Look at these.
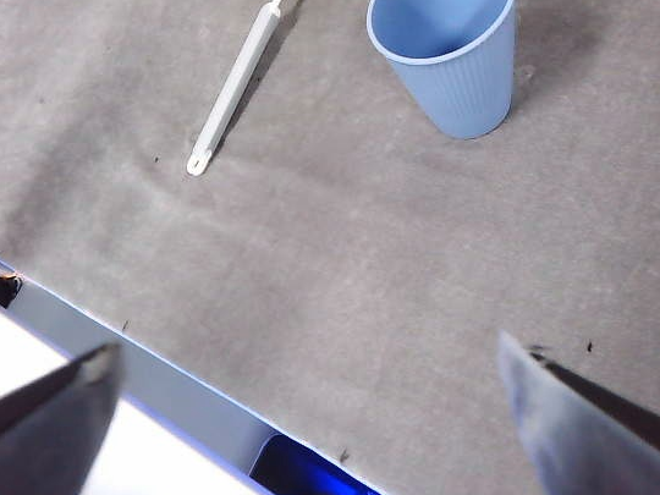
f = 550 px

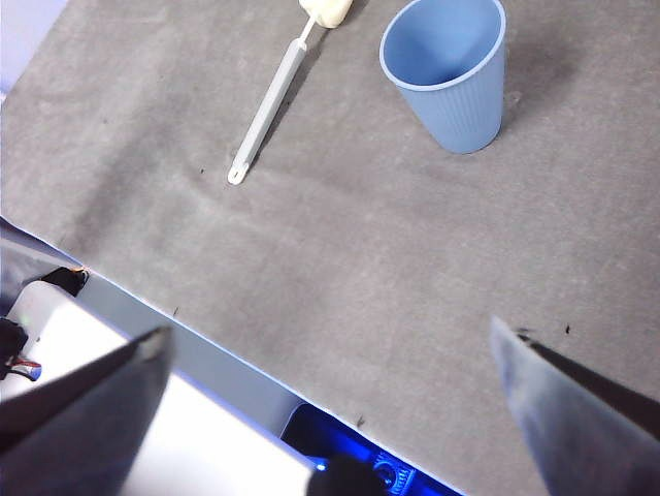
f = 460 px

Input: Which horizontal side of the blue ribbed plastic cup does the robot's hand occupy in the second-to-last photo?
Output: Left.
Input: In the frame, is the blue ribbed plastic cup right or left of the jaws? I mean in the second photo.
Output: Right.
